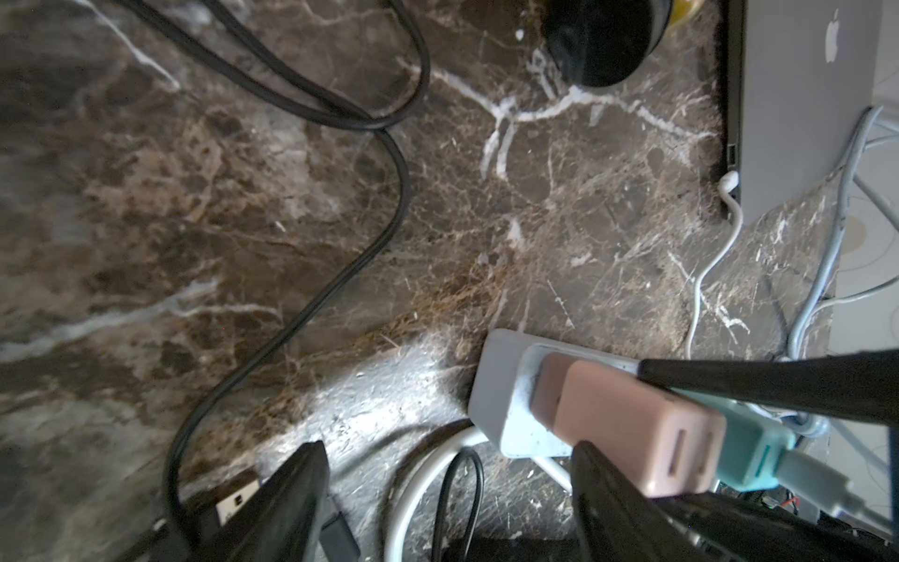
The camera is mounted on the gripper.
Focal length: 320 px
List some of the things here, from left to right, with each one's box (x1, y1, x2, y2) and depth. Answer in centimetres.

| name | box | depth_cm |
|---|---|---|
| black cable | [117, 0, 430, 548] | 10.2 |
| white power strip | [215, 480, 260, 526] | 10.1 |
| white cable | [383, 426, 487, 562] | 12.2 |
| black cable | [431, 448, 484, 562] | 13.9 |
| white power strip | [468, 329, 639, 458] | 12.2 |
| white cable | [531, 457, 572, 495] | 16.0 |
| pink power adapter | [531, 353, 726, 497] | 8.6 |
| black cup | [544, 0, 672, 87] | 12.5 |
| white cable | [685, 171, 743, 360] | 21.2 |

